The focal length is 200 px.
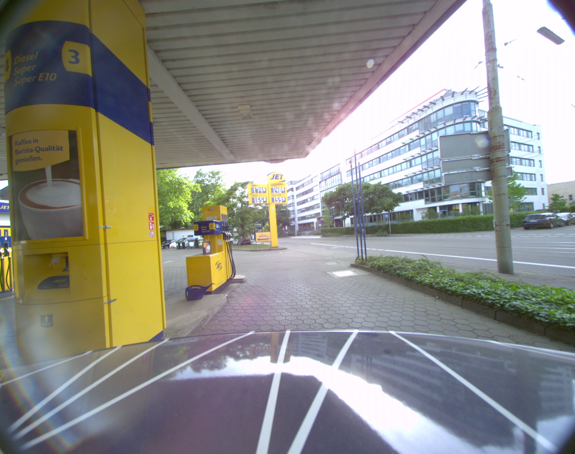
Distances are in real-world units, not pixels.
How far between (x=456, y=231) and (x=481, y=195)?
12.2 metres

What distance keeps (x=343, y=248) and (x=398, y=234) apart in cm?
1784

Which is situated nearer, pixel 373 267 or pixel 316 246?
pixel 373 267

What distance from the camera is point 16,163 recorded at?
68.6 inches

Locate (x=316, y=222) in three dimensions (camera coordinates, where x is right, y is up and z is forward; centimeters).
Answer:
(960, 247, 7029)

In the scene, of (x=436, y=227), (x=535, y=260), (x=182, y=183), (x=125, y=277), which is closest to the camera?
(x=125, y=277)

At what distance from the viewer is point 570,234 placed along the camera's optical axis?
1557 cm

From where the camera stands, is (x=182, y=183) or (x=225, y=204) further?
(x=182, y=183)

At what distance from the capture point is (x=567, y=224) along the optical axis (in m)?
22.8

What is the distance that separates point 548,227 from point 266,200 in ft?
94.8

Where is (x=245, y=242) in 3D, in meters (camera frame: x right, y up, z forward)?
(-6.03, -1.84, 27.98)

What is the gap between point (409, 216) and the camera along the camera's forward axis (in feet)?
119

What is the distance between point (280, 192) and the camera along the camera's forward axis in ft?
69.4

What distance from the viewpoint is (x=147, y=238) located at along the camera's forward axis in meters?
2.60

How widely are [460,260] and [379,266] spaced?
5489 millimetres

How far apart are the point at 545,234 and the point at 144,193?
27.7 metres

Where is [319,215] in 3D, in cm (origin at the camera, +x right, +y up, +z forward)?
(1084, 500, 7101)

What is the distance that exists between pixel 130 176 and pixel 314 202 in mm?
69345

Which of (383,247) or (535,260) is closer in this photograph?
(535,260)

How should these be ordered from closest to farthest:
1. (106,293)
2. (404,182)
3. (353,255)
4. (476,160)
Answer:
(106,293), (476,160), (353,255), (404,182)

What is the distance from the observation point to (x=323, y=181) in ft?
208

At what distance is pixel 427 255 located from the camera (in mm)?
11494

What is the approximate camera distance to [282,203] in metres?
21.2
